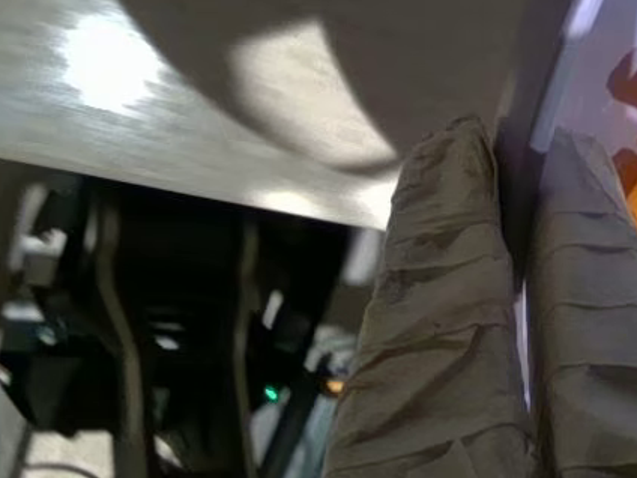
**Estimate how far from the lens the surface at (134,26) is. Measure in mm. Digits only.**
200

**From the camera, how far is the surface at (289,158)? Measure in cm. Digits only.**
23.0

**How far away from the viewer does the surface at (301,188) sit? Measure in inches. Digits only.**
9.3

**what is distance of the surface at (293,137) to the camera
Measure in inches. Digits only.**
9.0

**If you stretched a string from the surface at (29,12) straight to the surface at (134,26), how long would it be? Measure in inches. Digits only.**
0.8

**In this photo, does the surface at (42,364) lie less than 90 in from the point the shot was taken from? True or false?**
true

